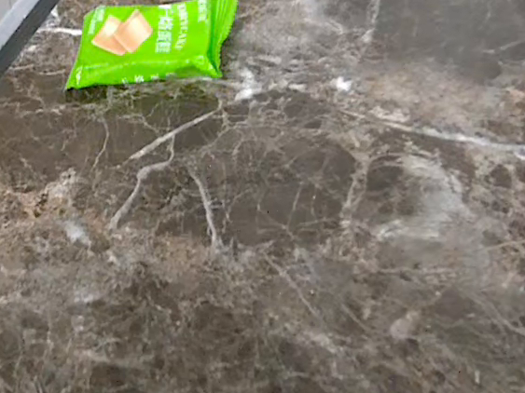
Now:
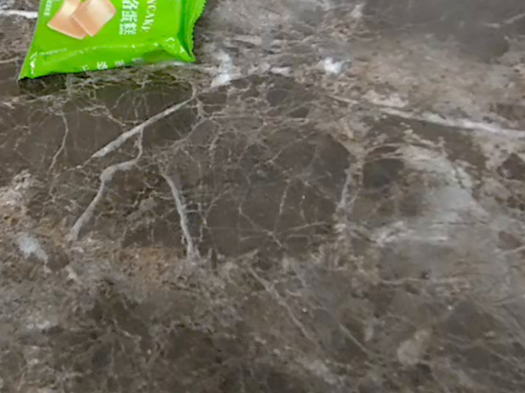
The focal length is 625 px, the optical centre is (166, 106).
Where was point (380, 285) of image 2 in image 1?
[378, 273]
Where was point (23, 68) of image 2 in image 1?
[69, 79]
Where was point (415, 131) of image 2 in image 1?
[414, 143]
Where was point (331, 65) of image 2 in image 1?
[342, 83]
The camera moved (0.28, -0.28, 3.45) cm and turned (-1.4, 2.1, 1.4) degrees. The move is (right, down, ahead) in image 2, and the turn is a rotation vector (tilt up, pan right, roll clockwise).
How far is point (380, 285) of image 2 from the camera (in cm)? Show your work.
In image 1: (378, 273)
Lens distortion: small, but non-square pixels can throw off triangulation
Estimated depth ≈ 19.0 cm
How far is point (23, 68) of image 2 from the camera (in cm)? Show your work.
In image 1: (69, 79)
Lens distortion: small
Without the rotation = (69, 79) rotated by (1.4, -2.1, -1.4) degrees = (44, 66)
Parallax in x = 44 - 23 = 21 px
Pixels from centre = 44 - 166 = -122 px
Depth = (focal length * move right - pixels from centre * move ahead) / parallax = (625 * 0.28 - (-122) * 3.45) / 21 = (175 - (-420.9)) / 21 = 595.9 / 21 = 28.4 cm
